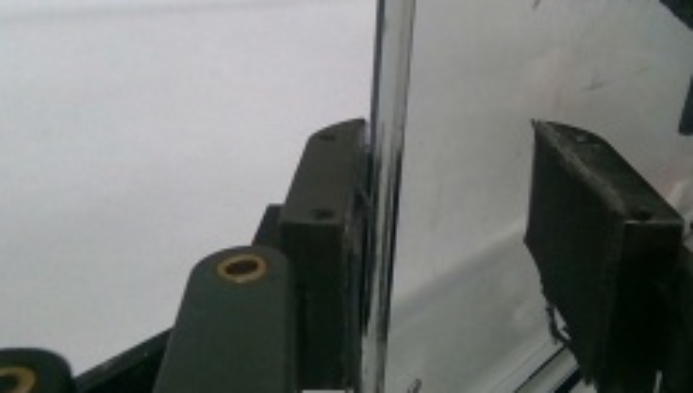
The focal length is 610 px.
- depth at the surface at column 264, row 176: 19.7 cm
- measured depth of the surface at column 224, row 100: 21.1 cm
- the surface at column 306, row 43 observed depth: 24.9 cm
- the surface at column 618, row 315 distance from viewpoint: 7.4 cm
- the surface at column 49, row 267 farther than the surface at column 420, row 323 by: 4.9 cm
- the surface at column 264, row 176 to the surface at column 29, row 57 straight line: 7.9 cm
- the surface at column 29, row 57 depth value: 18.8 cm
